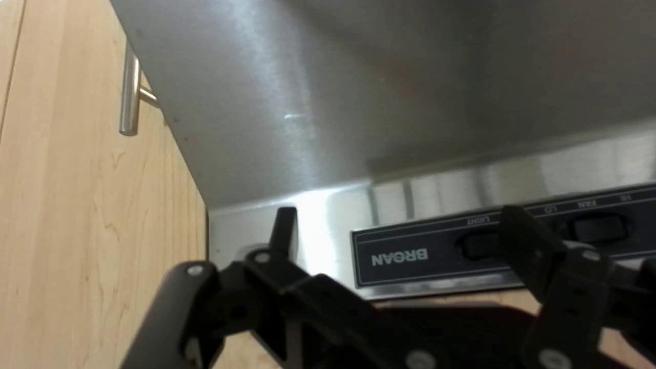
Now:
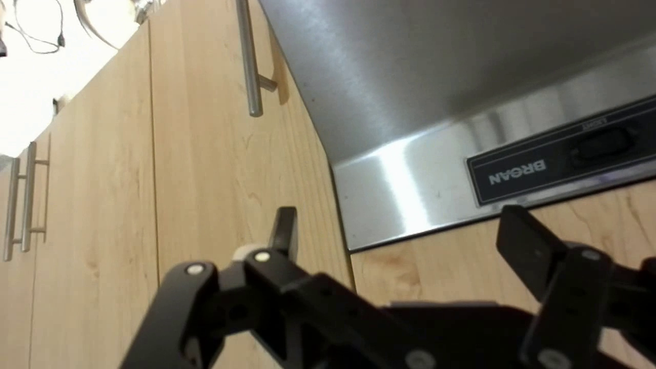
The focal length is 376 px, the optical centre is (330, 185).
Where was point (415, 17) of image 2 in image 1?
[311, 75]
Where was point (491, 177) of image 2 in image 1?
[373, 257]
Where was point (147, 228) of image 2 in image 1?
out of view
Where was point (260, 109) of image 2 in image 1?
[134, 128]
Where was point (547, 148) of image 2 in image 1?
[431, 236]
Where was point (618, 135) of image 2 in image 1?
[498, 238]
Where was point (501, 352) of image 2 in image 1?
on the gripper
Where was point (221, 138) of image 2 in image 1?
[86, 149]
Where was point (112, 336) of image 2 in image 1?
out of view
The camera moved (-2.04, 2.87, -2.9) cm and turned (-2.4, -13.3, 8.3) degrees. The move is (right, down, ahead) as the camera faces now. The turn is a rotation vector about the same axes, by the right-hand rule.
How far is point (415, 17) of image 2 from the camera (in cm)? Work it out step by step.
Match in image 1: (311, 75)
Lens distortion: small
Without the rotation = (311, 75) rotated by (2.4, 13.3, -8.3) degrees = (382, 54)
Disparity in y = 54 - 17 = 37 px
Pixels from centre = 54 - 185 = -131 px
Depth = (focal length * move down - pixels from centre * move ahead) / disparity = (376 * 2.87 - (-131) * (-2.9)) / 37 = (1079.12 - 379.9) / 37 = 699.22 / 37 = 18.9 cm
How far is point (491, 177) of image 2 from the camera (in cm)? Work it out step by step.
Match in image 1: (373, 257)
Lens distortion: small
Without the rotation = (373, 257) rotated by (2.4, 13.3, -8.3) degrees = (474, 231)
Disparity in y = 231 - 177 = 54 px
Pixels from centre = 231 - 185 = 46 px
Depth = (focal length * move down - pixels from centre * move ahead) / disparity = (376 * 2.87 - 46 * (-2.9)) / 54 = (1079.12 - (-133.4)) / 54 = 1212.52 / 54 = 22.5 cm
